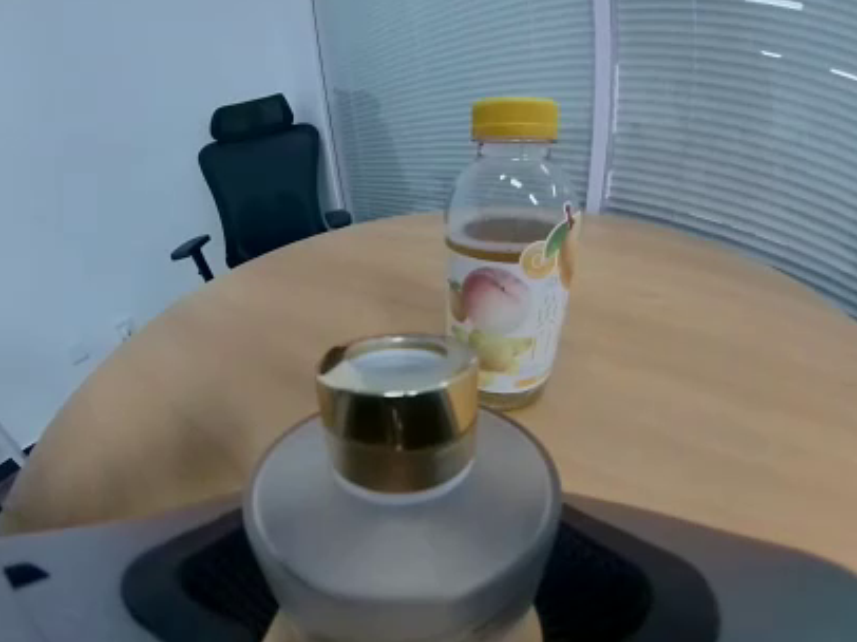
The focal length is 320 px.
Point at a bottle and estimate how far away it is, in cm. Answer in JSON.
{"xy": [516, 222], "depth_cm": 13.4}
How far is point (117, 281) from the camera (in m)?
1.121
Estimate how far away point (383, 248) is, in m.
0.486
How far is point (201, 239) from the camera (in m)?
1.052
